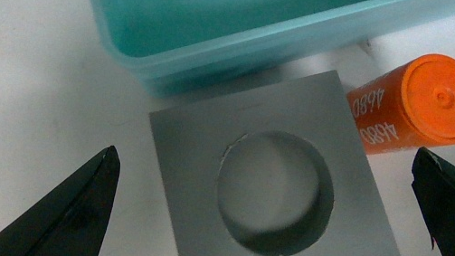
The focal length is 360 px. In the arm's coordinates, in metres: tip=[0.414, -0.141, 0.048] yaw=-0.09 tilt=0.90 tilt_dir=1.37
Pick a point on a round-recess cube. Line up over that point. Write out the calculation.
Round-recess cube: pixel (272, 192)
Spot straight below the gripper: (227, 170)
Error right in the picture ≈ 0.020 m
Error up in the picture ≈ -0.008 m
Picture right, in the arm's axes = (cos(yaw), sin(yaw)) = (cos(-0.09), sin(-0.09)) = (0.996, -0.090)
Picture up, in the arm's axes = (-sin(yaw), cos(yaw)) = (0.090, 0.996)
Move = error right × picture right + error up × picture up = 0.020 × (0.996, -0.090) + (-0.008) × (0.090, 0.996) = (0.019, -0.010) m
New position = tip + move = (0.414, -0.141) + (0.019, -0.010) = (0.433, -0.151) m
Length of the move = √(0.019² + (-0.010)²) = 0.021 m
Already lined up (within 0.02 m)? 0.021 ≥ 0.02, so no
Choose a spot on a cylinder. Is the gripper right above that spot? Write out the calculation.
Cylinder: pixel (421, 105)
Spot straight below the gripper: (227, 170)
Error right in the picture ≈ 0.091 m
Error up in the picture ≈ 0.032 m
Picture right, in the arm's axes = (cos(yaw), sin(yaw)) = (cos(-0.09), sin(-0.09)) = (0.996, -0.090)
Picture up, in the arm's axes = (-sin(yaw), cos(yaw)) = (0.090, 0.996)
Move = error right × picture right + error up × picture up = 0.091 × (0.996, -0.090) + 0.032 × (0.090, 0.996) = (0.094, 0.024) m
New position = tip + move = (0.414, -0.141) + (0.094, 0.024) = (0.508, -0.117) m
Length of the move = √(0.094² + 0.024²) = 0.097 m
Lined up (within 0.02 m)? 0.097 ≥ 0.02, so no
